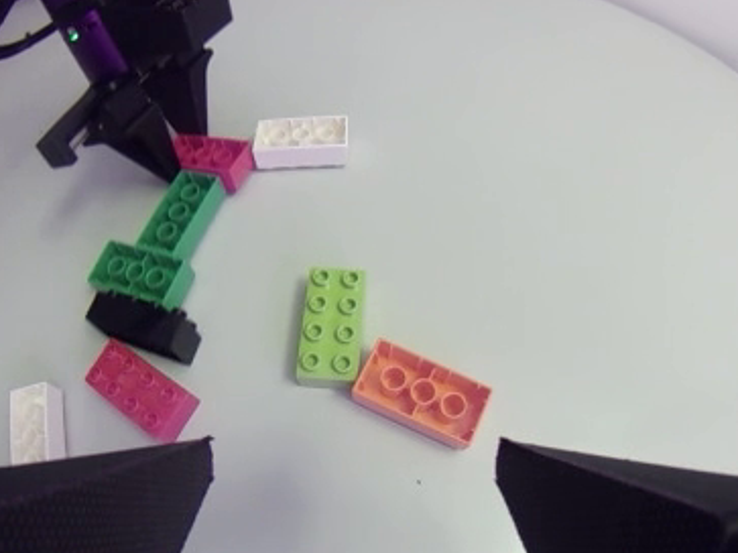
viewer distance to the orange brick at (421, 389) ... 23 cm
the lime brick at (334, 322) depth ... 24 cm
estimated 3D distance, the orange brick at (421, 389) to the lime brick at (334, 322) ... 6 cm
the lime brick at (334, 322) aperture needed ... 3 cm
